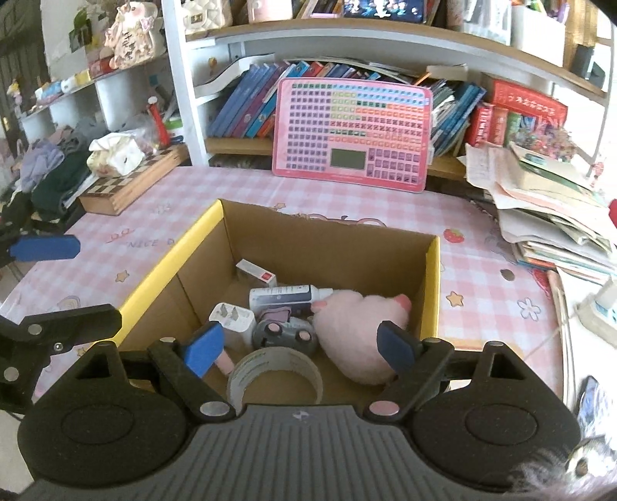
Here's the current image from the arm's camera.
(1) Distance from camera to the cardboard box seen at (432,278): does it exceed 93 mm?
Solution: yes
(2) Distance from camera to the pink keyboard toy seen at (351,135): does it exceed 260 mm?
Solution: yes
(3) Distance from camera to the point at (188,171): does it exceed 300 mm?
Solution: yes
